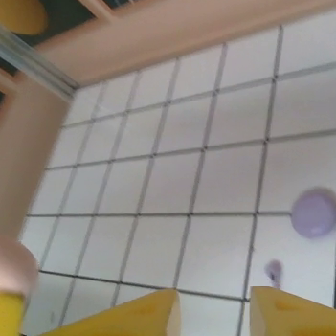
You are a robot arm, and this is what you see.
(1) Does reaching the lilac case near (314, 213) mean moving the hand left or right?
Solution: right
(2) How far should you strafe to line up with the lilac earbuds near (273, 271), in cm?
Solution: 6.9 right
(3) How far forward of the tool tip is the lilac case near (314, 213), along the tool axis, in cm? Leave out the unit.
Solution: 26.4
